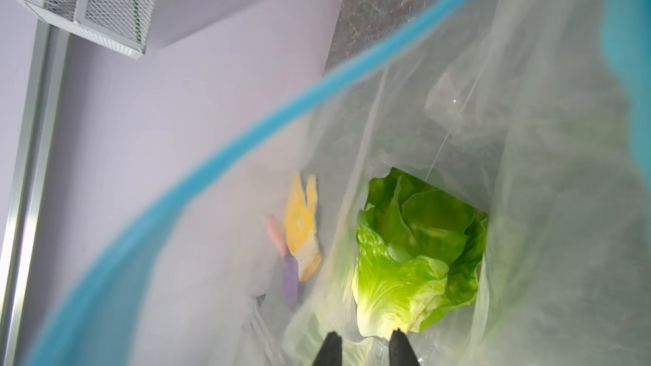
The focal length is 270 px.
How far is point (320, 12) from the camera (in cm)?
58.6
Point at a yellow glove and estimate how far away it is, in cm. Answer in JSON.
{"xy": [301, 209], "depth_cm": 53.5}
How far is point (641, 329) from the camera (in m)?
0.18
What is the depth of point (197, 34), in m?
0.47
